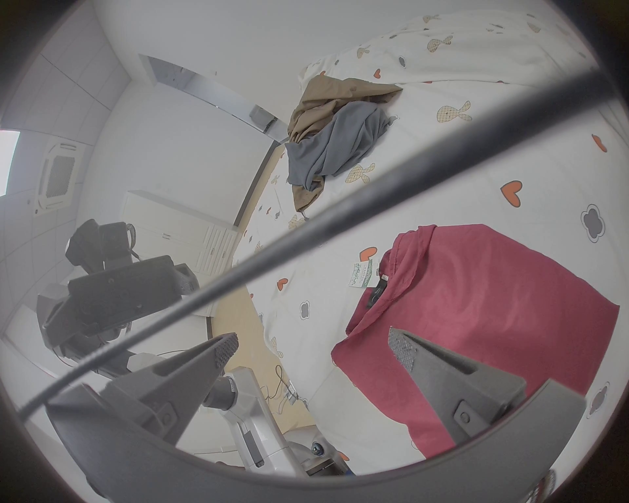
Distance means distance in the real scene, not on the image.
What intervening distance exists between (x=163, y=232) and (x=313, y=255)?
9.149 feet

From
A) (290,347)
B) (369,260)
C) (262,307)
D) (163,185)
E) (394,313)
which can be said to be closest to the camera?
(394,313)

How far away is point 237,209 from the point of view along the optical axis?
9.520ft

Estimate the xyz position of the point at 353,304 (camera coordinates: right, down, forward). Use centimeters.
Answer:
(7.2, 9.4, 30.1)

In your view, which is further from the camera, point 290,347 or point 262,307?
point 262,307

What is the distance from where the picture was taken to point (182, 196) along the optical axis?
2309mm

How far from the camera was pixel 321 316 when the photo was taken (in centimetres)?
35.2

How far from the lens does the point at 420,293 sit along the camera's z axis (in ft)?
0.601

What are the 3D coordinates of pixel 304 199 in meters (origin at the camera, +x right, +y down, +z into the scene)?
(-0.031, -0.169, 0.525)

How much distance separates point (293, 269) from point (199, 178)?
9.703ft

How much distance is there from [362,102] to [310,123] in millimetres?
150

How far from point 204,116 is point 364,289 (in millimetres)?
3566

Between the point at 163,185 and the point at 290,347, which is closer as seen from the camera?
the point at 290,347

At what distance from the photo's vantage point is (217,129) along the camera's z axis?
2.285 meters

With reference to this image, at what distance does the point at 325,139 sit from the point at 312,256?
29.9 cm

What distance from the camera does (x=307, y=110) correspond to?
42.2 centimetres

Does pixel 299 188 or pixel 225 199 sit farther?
pixel 225 199

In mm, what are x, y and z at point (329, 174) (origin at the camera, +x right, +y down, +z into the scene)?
(41, -215, 439)

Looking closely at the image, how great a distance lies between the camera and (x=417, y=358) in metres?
0.062

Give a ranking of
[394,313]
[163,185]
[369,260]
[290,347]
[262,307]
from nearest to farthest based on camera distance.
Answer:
[394,313] < [369,260] < [290,347] < [262,307] < [163,185]

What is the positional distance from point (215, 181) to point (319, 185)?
287.0cm

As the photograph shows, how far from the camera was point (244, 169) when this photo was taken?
276.3cm

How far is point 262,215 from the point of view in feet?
2.735
